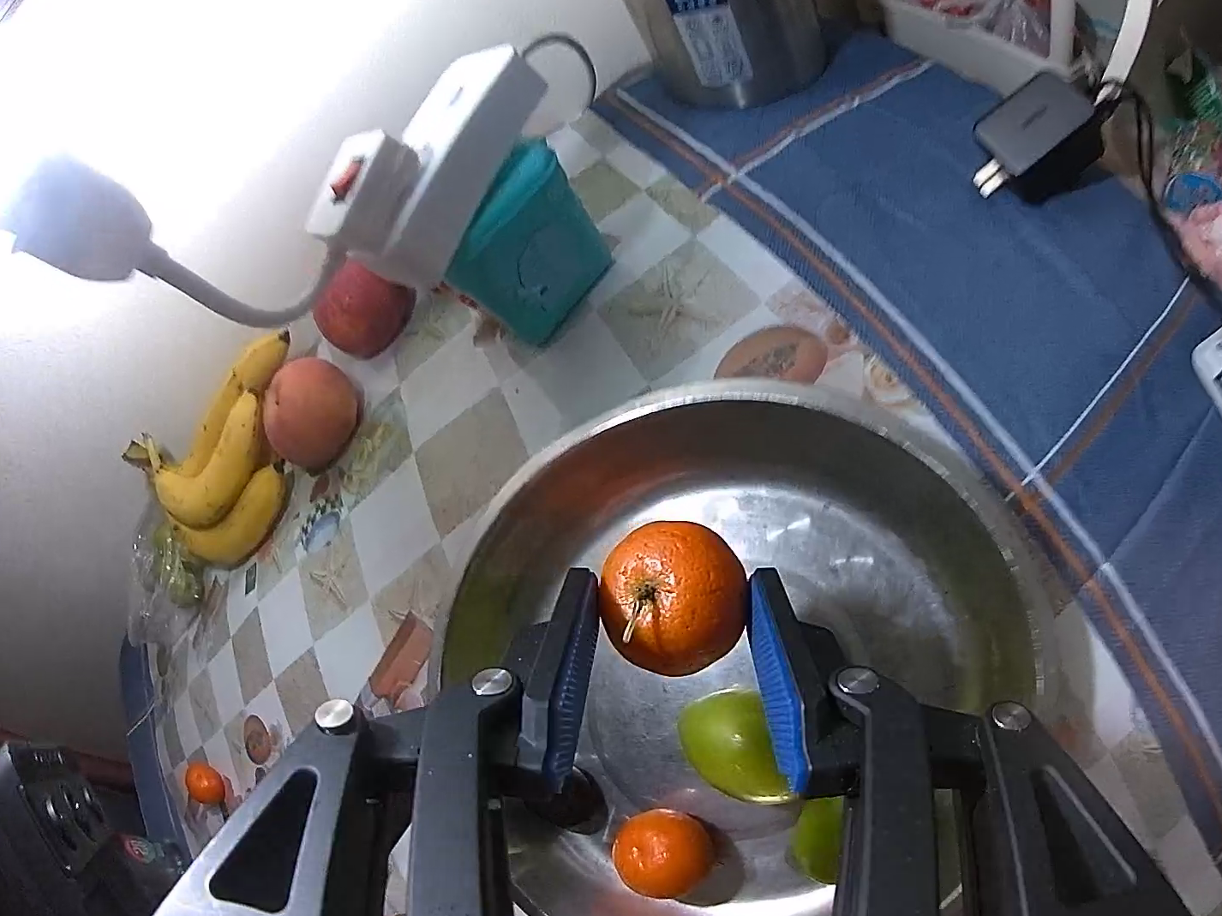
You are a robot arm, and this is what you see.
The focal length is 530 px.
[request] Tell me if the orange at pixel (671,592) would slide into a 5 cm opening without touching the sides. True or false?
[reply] True
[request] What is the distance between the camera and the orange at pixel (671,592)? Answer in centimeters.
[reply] 10.7 cm
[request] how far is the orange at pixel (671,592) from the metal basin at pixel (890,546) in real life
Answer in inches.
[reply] 4.2 in
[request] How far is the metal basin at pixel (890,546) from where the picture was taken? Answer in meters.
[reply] 0.177 m
